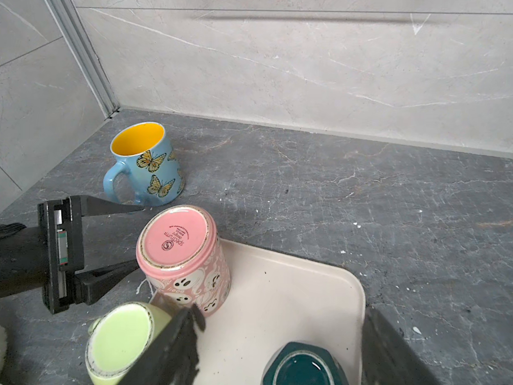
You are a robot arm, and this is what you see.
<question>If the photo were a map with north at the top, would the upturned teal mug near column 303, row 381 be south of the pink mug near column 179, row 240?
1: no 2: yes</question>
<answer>2: yes</answer>
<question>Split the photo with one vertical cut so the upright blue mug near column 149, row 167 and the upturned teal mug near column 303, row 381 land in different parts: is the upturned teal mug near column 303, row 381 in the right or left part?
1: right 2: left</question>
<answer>1: right</answer>
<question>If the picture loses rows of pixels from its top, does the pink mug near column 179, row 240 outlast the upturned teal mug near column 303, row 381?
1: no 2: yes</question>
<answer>1: no</answer>
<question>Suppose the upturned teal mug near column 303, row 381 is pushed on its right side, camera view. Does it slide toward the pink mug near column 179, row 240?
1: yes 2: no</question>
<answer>1: yes</answer>
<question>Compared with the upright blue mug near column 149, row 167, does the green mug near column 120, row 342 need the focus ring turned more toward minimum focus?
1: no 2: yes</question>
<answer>2: yes</answer>
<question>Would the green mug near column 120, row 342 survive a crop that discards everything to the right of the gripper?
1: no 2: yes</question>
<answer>2: yes</answer>
